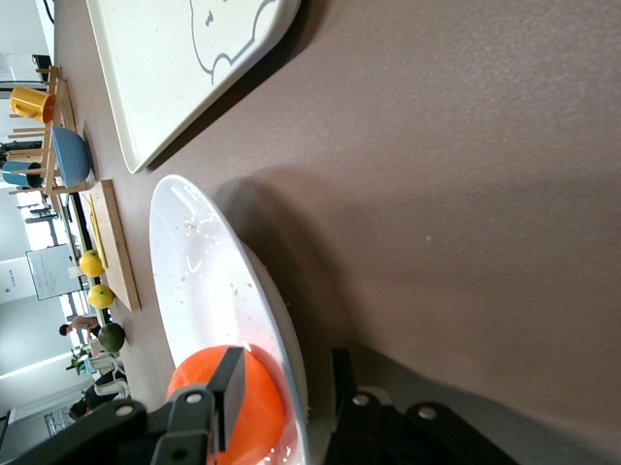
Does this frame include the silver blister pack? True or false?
False
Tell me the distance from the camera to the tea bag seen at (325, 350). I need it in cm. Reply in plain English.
No tea bag in view, so I can't say.
distance from the spot at (587, 83) to the plate seen at (204, 281), in cm? Reply in plain English.
Measured point to point, the spot at (587, 83) and the plate seen at (204, 281) are 26.3 cm apart.
